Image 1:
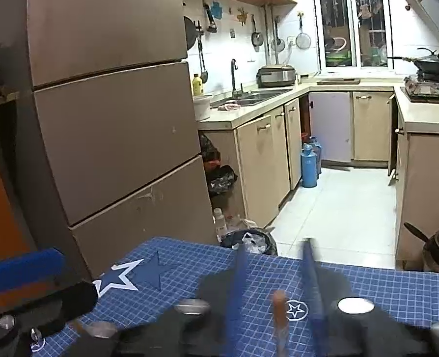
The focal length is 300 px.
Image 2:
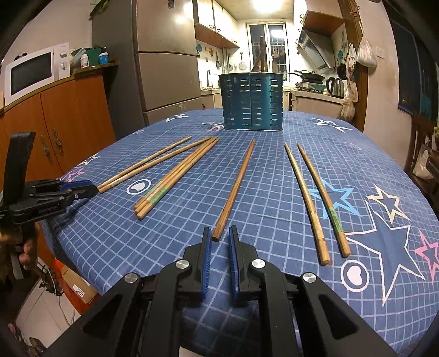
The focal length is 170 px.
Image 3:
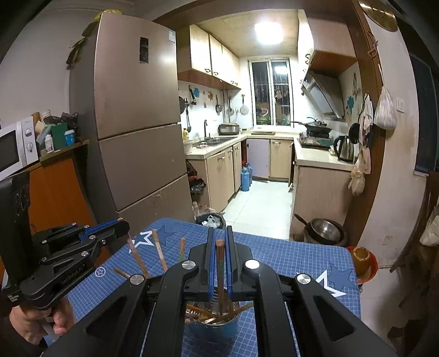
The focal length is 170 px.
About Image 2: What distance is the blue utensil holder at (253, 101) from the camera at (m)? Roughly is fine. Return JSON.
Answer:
{"value_m": 0.3}
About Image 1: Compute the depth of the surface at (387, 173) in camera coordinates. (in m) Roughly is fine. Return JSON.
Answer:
{"value_m": 2.4}
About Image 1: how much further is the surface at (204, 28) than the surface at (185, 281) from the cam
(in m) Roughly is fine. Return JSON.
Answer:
{"value_m": 1.6}
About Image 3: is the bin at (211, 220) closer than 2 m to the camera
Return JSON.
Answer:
{"value": true}
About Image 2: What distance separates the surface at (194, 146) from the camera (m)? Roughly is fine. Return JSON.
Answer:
{"value_m": 0.3}
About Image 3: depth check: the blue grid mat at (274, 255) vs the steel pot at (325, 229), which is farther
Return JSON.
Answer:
{"value": "steel pot"}
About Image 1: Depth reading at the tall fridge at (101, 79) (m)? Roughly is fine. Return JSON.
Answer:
{"value_m": 0.7}
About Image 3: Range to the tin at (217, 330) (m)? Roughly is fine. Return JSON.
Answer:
{"value_m": 0.2}
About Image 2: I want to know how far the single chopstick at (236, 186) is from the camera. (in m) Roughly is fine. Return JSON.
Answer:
{"value_m": 0.2}
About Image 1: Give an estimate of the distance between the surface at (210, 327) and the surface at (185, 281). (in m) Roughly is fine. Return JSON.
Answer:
{"value_m": 0.5}
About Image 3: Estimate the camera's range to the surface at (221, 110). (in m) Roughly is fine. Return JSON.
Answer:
{"value_m": 2.9}
